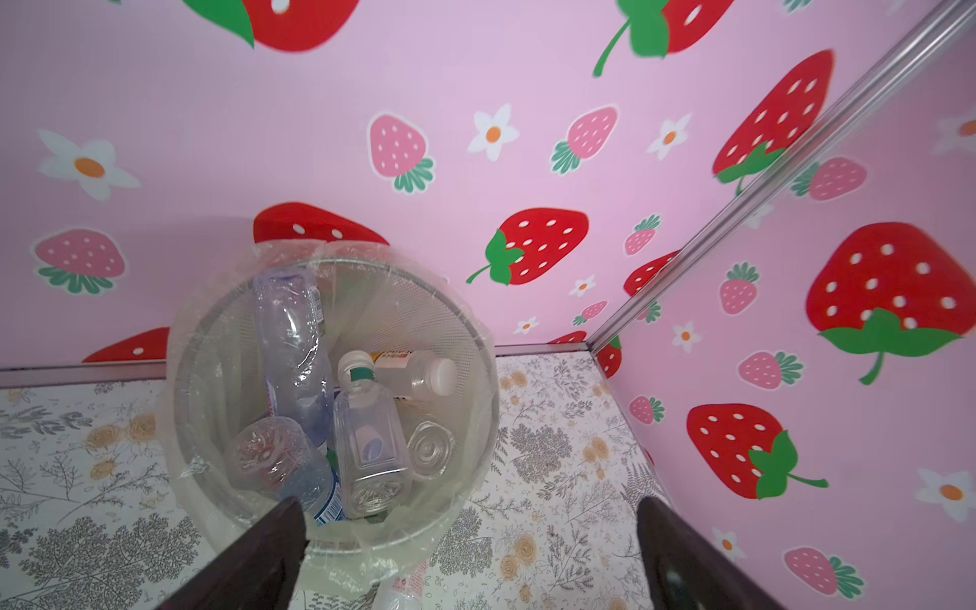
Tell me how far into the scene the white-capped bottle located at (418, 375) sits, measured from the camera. Depth: 39.0 centimeters.
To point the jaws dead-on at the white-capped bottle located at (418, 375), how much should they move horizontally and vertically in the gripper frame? To line the gripper up with the white-capped bottle located at (418, 375) in its own frame, it should move 6.0 centimeters to the left and 14.0 centimeters down.
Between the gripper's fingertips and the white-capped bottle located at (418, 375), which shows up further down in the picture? The gripper's fingertips are further down in the picture.
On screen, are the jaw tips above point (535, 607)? Yes.
